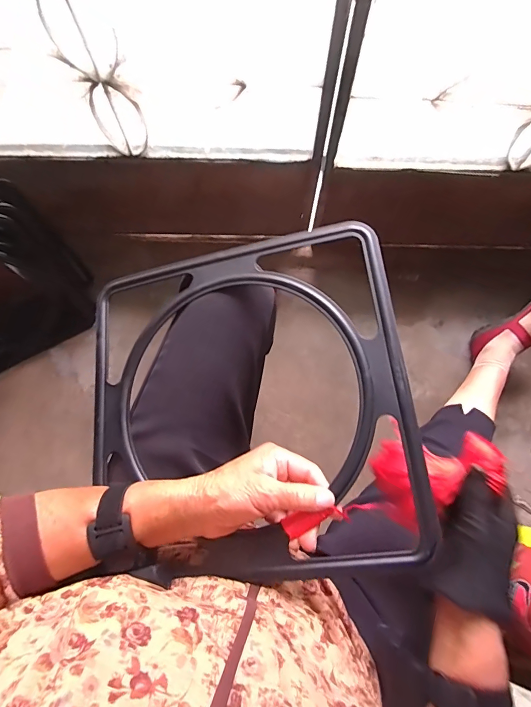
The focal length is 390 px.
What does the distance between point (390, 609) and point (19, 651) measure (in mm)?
333

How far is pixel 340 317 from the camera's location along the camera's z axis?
1.274 ft

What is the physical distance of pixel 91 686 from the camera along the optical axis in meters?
0.21

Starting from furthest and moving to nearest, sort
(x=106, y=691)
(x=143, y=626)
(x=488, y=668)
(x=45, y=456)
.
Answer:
1. (x=45, y=456)
2. (x=488, y=668)
3. (x=143, y=626)
4. (x=106, y=691)

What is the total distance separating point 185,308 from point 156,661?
309 mm

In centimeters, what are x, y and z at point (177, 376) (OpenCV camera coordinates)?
(-9.5, 2.5, 42.8)

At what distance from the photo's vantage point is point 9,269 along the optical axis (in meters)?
0.88

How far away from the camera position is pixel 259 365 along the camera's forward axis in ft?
1.58

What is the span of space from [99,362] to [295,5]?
555 mm

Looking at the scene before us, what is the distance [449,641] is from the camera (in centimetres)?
34.4

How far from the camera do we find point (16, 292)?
3.012ft

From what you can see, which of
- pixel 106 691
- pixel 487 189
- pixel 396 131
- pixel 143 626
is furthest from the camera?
pixel 487 189

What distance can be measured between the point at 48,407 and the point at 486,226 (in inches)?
47.57

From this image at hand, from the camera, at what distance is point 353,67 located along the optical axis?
57.2 cm

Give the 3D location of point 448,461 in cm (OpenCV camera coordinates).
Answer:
(18.7, 11.1, 40.1)

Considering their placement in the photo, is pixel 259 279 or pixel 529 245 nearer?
pixel 259 279

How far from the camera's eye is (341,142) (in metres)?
0.70

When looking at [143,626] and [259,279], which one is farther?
[259,279]

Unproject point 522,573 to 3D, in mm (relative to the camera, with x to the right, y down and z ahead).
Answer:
(422, 360, 643)

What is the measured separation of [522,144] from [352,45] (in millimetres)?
370

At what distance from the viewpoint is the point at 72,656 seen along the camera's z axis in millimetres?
226

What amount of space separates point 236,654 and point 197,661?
0.03 meters

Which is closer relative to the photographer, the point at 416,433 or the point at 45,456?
the point at 416,433
